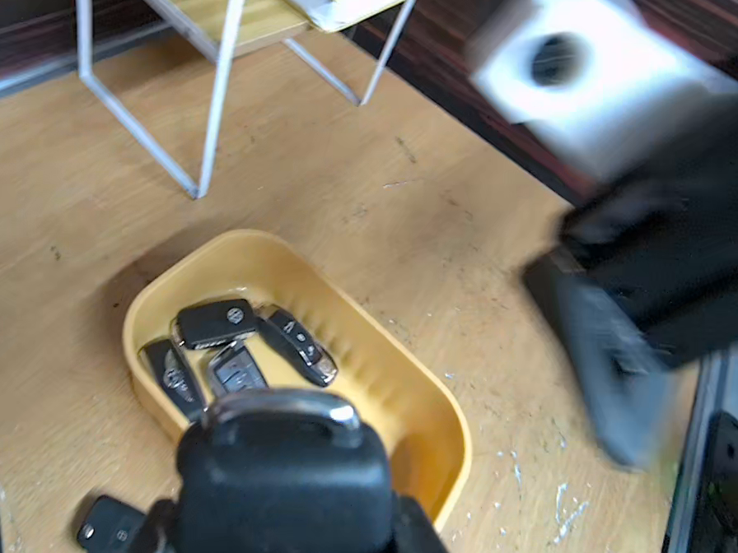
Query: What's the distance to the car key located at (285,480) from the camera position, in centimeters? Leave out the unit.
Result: 8.1
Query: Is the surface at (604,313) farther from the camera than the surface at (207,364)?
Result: nope
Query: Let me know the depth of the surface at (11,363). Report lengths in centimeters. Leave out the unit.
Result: 37.7
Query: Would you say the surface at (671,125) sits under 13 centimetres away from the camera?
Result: nope
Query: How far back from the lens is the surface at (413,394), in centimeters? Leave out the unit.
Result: 45.4
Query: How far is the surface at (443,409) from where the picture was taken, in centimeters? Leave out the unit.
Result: 44.4
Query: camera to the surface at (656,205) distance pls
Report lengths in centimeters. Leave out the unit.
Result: 20.5
